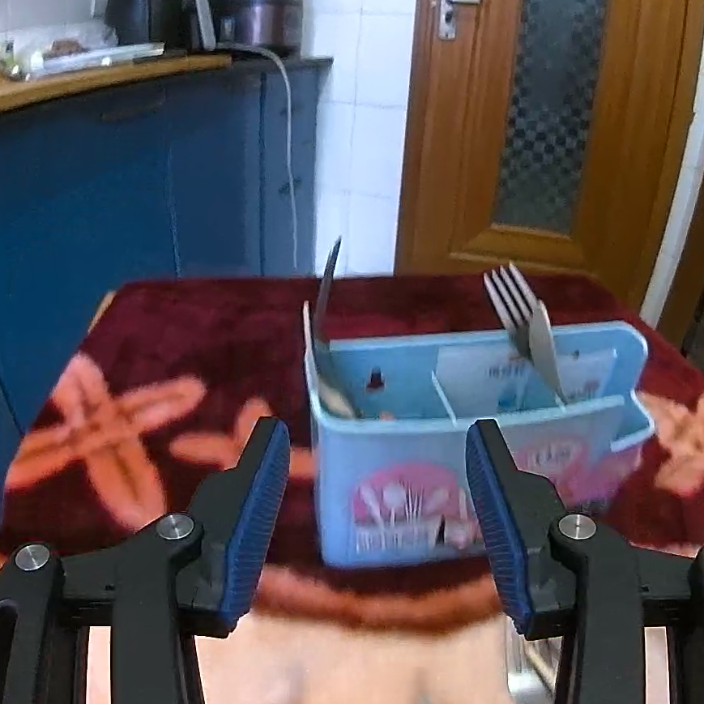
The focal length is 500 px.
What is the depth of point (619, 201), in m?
1.39
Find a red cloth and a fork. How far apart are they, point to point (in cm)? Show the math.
Red cloth: at (111, 454), depth ≈ 28.2 cm
Fork: at (516, 304), depth ≈ 26.4 cm
Difference across the image ≈ 26.8 cm
Depth difference = 28.2 - 26.4 = 1.8 cm
Straight-line distance = √(difference across the image² + depth difference²) = √(26.8² + 1.8²) = 26.9 cm
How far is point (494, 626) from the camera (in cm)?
20.8
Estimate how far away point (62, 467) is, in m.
0.26
